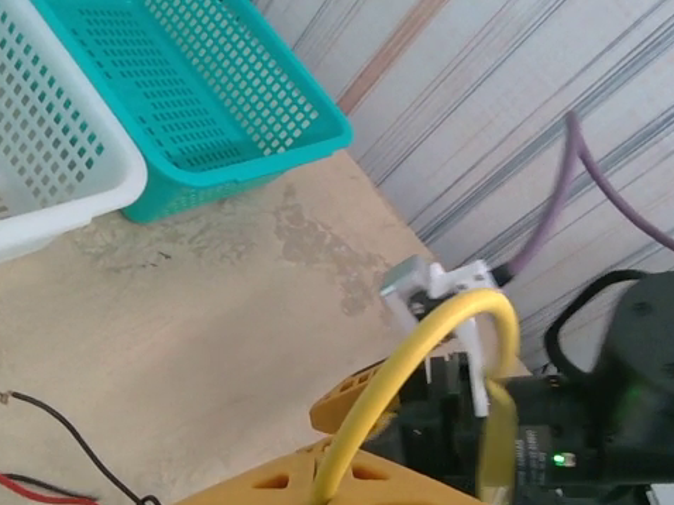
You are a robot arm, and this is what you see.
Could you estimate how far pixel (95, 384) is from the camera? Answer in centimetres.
About 36.9 centimetres.

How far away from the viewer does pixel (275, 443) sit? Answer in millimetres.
About 431 millimetres.

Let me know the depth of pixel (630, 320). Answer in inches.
About 8.6 inches.

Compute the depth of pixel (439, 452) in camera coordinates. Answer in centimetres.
About 25.7 centimetres.

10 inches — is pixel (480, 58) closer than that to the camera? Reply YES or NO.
NO.

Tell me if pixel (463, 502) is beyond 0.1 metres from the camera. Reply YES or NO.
NO.

